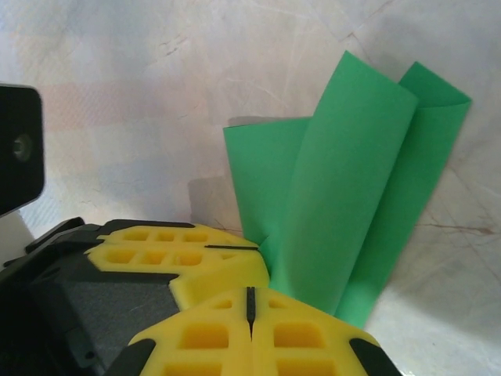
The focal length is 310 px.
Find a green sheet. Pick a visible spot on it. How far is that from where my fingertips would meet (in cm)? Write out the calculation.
Where the fingertips would meet: pixel (251, 305), depth: about 9.3 cm
Green sheet: pixel (334, 184), depth: about 8.4 cm
Forward = object depth - fingertip depth = 8.4 - 9.3 = -0.9 cm
Right of the fingertips: about 2.3 cm
Down from the fingertips: about -3.6 cm
Total distance = sqrt(forward^2 + right^2 + down^2) = sqrt((-0.9)^2 + 2.3^2 + (-3.6)^2) = 4.4 cm
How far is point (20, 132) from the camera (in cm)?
10.9
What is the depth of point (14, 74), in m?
0.309
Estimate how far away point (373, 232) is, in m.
0.088
